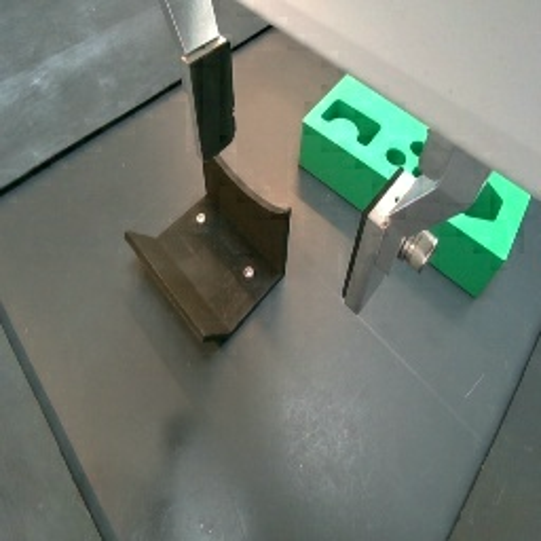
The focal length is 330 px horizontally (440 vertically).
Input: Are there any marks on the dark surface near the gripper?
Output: Yes, there are thin, light scratch-like lines on it.
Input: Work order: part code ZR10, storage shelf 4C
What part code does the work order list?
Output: The work order lists part code ZR10.
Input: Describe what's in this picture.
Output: Two gripper fingers reach over a dark grey surface that holds a black angled bracket-like piece and a green block with cut-out holes.
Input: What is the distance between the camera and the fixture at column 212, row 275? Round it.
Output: about 13 in
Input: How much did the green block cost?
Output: The photo doesn't show what the green block cost, so I can't tell.
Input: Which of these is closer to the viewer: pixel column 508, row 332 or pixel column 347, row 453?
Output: pixel column 347, row 453
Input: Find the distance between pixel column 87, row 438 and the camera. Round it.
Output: about 11 in
